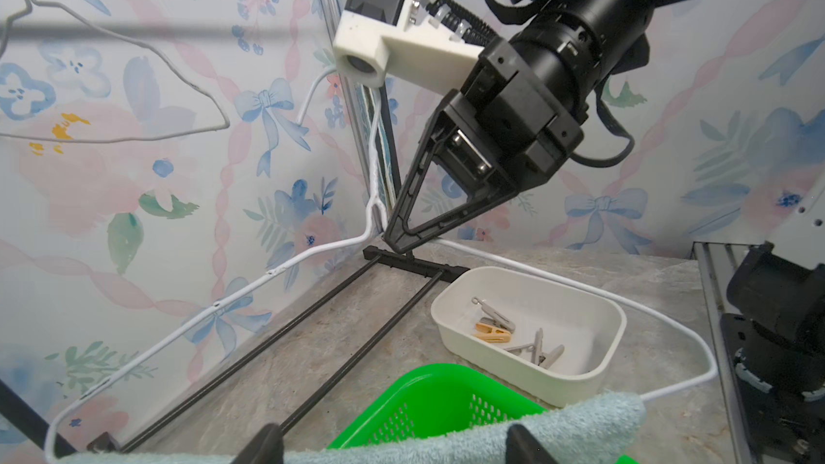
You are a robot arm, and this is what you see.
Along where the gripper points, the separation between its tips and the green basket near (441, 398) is 7in.
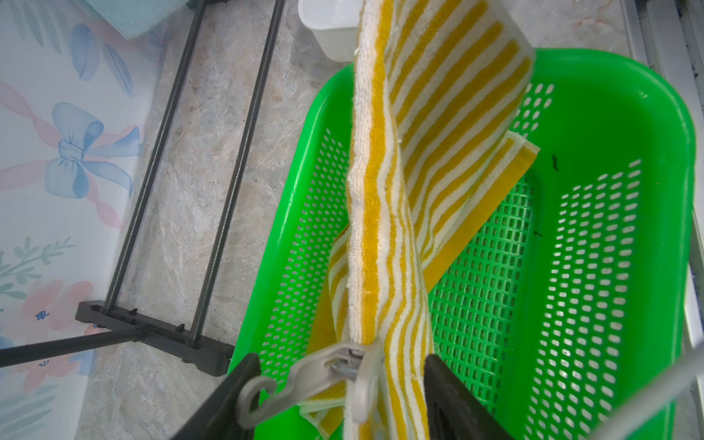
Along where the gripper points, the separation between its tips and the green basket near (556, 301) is 4in.
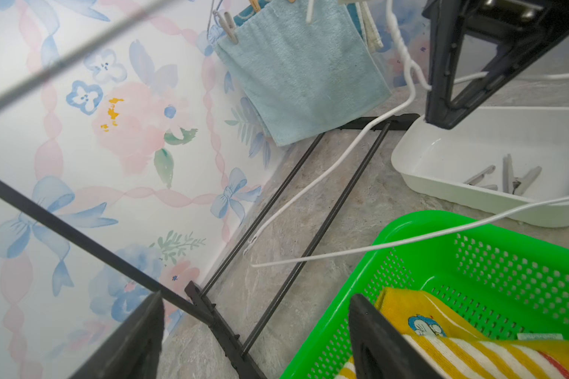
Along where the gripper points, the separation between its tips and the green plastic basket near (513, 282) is 5in.
